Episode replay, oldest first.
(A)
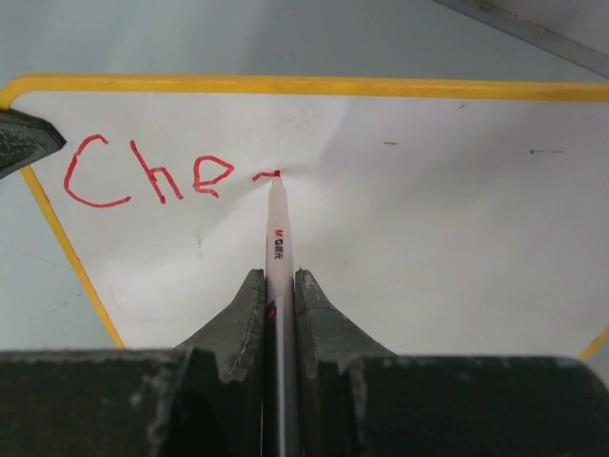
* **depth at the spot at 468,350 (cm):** 30.1
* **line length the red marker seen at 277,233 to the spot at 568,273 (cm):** 18.6
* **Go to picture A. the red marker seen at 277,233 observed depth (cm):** 15.8
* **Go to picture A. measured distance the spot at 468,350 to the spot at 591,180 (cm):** 15.3
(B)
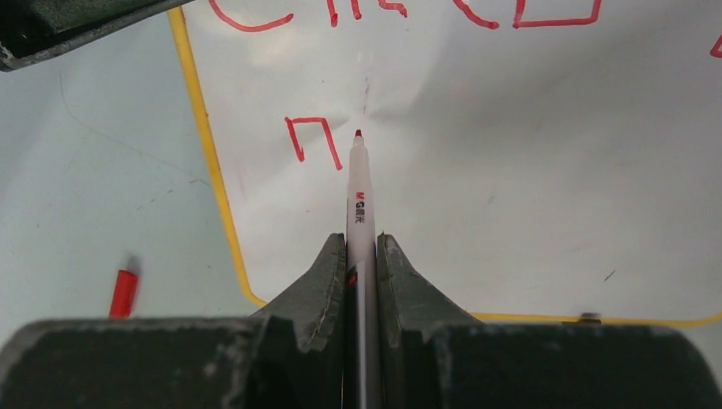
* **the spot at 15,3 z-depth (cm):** 15.2
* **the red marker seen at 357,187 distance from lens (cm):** 16.5
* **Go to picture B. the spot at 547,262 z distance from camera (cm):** 27.2
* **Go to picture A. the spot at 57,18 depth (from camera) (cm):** 40.7
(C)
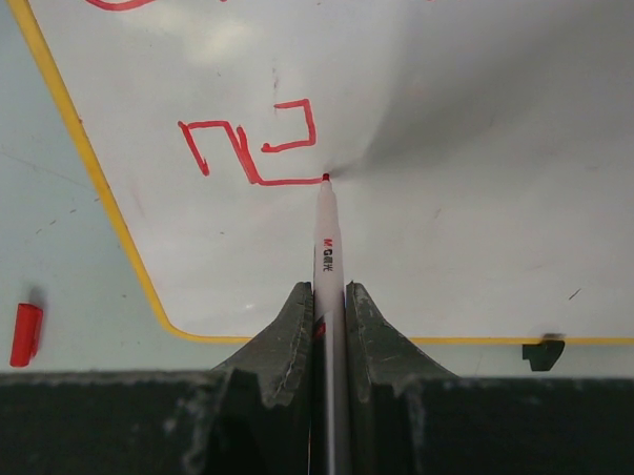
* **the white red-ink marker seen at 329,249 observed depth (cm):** 15.5
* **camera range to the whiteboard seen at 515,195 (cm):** 20.2
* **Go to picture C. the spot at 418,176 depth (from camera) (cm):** 19.3
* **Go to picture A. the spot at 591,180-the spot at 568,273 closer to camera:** spot at 591,180
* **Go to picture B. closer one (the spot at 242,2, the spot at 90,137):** spot at 242,2
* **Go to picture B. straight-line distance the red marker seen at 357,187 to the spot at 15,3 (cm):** 14.0
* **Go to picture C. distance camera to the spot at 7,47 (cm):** 31.3
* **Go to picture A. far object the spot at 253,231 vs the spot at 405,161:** spot at 253,231
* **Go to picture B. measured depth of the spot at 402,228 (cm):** 25.5
